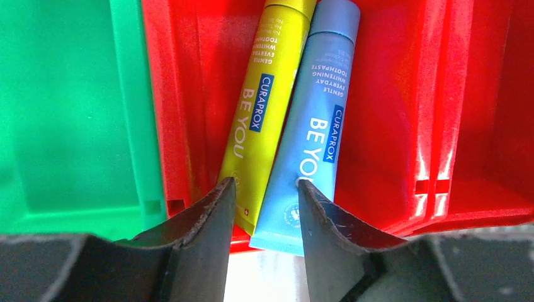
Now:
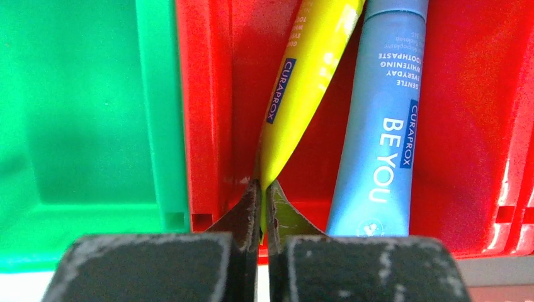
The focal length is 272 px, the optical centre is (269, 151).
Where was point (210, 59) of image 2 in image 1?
[176, 75]
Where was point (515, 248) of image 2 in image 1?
[433, 214]
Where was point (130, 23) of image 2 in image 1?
[108, 46]
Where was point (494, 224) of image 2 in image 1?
[415, 196]
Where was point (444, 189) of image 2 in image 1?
[381, 172]
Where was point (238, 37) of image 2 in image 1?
[205, 54]
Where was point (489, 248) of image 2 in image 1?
[414, 215]
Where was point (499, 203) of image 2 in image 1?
[416, 178]
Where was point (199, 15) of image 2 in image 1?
[165, 41]
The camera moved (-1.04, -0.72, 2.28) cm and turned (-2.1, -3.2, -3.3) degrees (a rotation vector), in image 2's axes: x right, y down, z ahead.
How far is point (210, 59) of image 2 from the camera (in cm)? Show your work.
Match in image 1: (176, 75)
Lens distortion: small
With the camera's turn undone = (176, 75) rotated by (2.1, 3.2, 3.3) degrees = (196, 61)
Parallax in x = 196 - 210 = -14 px
Pixels from centre = 196 - 269 = -73 px
Depth = (focal length * move right - pixels from centre * move ahead) / parallax = (272 * (-1.04) - (-73) * 2.28) / (-14) = (-282.88 - (-166.44)) / (-14) = -116.44 / (-14) = 8.3 cm
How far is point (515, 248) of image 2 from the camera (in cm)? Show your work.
Match in image 1: (433, 214)
Lens distortion: small
With the camera's turn undone = (433, 214) rotated by (2.1, 3.2, 3.3) degrees = (449, 216)
Parallax in x = 449 - 515 = -66 px
Pixels from centre = 449 - 269 = 180 px
Depth = (focal length * move right - pixels from centre * move ahead) / parallax = (272 * (-1.04) - 180 * 2.28) / (-66) = (-282.88 - 410.4) / (-66) = -693.28 / (-66) = 10.5 cm
